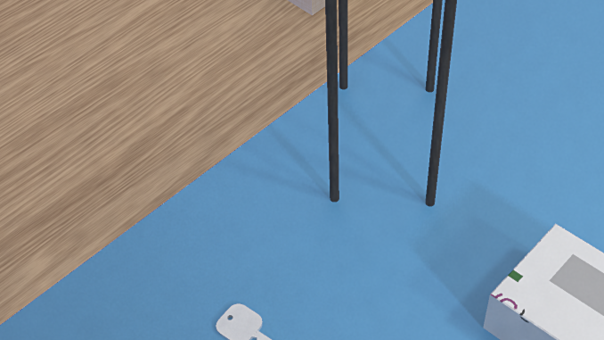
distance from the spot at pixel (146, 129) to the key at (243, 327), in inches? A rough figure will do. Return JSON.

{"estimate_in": 46}

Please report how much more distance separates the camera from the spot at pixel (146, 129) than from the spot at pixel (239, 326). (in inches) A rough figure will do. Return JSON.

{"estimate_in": 44}

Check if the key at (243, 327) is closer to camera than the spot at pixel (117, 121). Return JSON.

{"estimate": true}

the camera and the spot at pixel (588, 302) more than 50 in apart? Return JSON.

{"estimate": false}

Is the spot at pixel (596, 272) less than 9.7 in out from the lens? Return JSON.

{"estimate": false}

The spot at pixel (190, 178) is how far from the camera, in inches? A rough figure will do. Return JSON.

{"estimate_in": 66}

